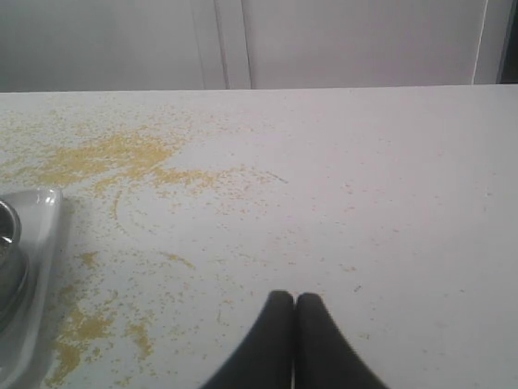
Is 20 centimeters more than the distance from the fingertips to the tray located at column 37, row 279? no
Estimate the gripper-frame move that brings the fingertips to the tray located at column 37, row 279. left 21.1 centimeters, then down 12.2 centimeters, then forward 23.8 centimeters
